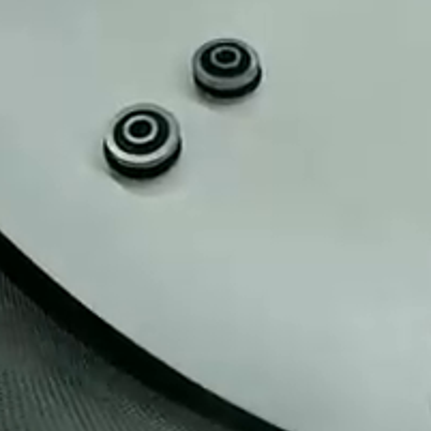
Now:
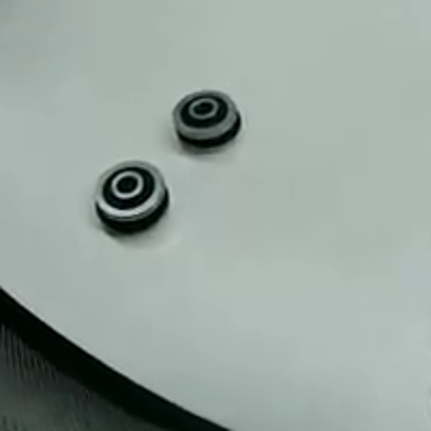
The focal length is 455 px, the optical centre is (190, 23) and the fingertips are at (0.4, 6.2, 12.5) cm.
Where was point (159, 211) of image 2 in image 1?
[171, 160]
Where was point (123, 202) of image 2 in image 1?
[134, 147]
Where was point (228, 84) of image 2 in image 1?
[250, 34]
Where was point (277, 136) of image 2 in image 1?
[296, 95]
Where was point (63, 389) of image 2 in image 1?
[57, 343]
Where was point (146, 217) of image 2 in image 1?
[157, 165]
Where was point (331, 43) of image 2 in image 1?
[356, 7]
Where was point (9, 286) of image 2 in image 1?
[6, 230]
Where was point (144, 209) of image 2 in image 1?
[156, 157]
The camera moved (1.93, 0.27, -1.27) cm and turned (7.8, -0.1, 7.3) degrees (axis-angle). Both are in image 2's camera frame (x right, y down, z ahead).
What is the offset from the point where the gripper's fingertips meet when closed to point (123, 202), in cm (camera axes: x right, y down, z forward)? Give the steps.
Match in image 1: (134, 147)
Lens distortion: too large to triangulate
Depth by eye ≈ 24.0 cm
Right of the camera ≈ -3.8 cm
Down from the camera ≈ 10.1 cm
Offset = (right, down, depth) − fingertips = (-3.8, 10.1, 24.0) − (0.4, 6.2, 12.5) = (-4.2, 3.9, 11.5) cm
Between the fingers? no
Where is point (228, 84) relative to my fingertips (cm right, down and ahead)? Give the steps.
Match in image 1: (250, 34)
Lens distortion: small
Without the rotation = (250, 34) rotated by (-7.8, 0.1, -7.3) degrees = (256, 88)
Parallax in x = 256 − 228 = 28 px
Pixels from centre = 256 − 190 = 66 px
Depth = (focal length × move right − pixels from centre × move ahead) / parallax = (455 × 1.93 − 66 × (-1.27)) / 28 = (878.15 − (-83.82)) / 28 = 961.97 / 28 = 34.4 cm
Right of the camera = (x − centre x) × depth / focal length = (228 − 190) × 34.4 / 455 = 2.9 cm
Down from the camera = (y − centre y) × depth / focal length = (84 − 23) × 34.4 / 455 = 4.6 cm
Offset = (right, down, depth) − fingertips = (2.9, 4.6, 34.4) − (0.4, 6.2, 12.5) = (2.5, -1.6, 21.9) cm
Between the fingers? no
